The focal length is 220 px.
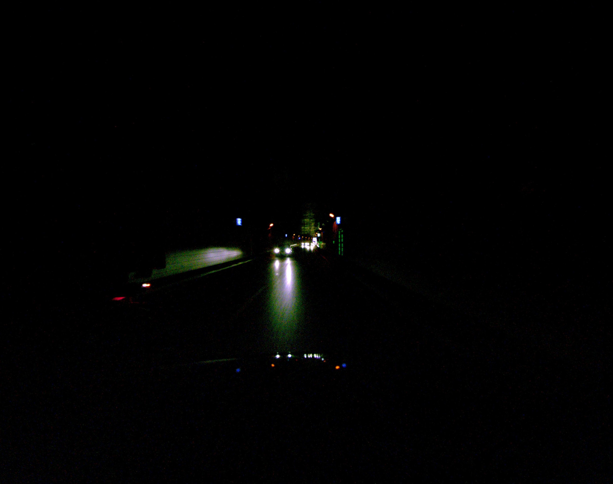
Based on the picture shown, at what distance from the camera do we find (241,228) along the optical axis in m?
19.5

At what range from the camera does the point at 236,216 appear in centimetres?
1778

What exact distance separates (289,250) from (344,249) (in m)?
8.64

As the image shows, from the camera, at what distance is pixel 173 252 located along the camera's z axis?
9725mm

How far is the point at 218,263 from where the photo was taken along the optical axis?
47.4ft

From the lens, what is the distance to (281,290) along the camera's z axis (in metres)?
7.54

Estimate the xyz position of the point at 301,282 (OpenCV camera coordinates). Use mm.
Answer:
(-268, 1576, 9033)

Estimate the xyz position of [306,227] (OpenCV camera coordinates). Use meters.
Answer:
(-0.29, -3.55, 45.47)

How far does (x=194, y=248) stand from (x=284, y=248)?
13.4m

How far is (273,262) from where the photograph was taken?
59.0 feet

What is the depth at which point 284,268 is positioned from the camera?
13.6 meters

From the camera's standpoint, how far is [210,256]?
13366 millimetres

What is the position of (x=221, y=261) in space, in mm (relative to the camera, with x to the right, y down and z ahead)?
(-6010, 1233, 15051)

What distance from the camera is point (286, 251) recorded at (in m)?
24.1

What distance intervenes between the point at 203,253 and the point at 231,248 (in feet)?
15.0
